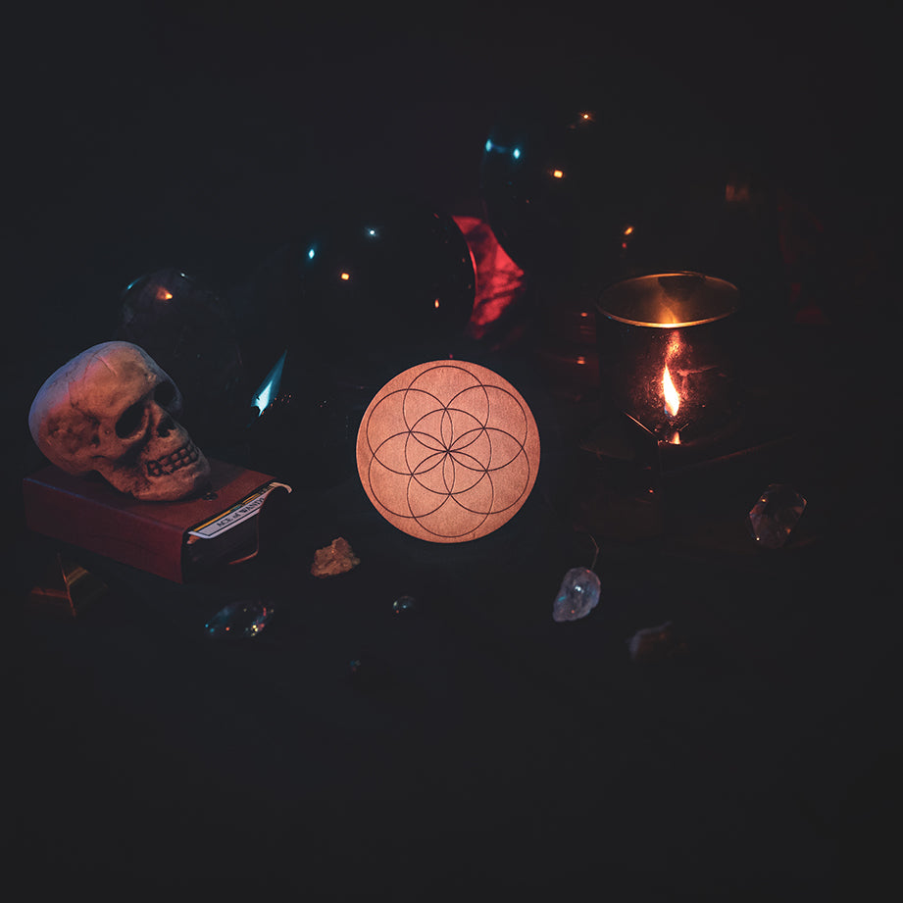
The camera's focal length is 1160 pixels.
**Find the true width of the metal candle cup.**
About 2.7 inches.

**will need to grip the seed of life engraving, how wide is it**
About 3.4 inches.

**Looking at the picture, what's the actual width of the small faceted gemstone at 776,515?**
About 0.9 inches.

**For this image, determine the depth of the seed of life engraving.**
About 21.7 inches.

